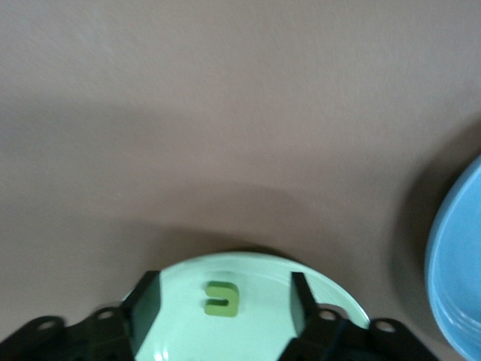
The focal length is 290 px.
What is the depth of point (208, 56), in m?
0.173
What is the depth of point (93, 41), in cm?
17.1
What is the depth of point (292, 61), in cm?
17.4
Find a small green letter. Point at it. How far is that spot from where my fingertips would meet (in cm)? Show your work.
Where the fingertips would meet: at (224, 293), depth ≈ 16.4 cm
Small green letter: at (222, 297), depth ≈ 20.4 cm
Ahead = object depth − fingertip depth = 20.4 − 16.4 = 4.0 cm
Right of the fingertips ≈ -0.4 cm
Down from the fingertips ≈ 1.7 cm
Straight-line distance = √(ahead² + right² + down²) = √(4.0² + (-0.4)² + 1.7²) = 4.4 cm
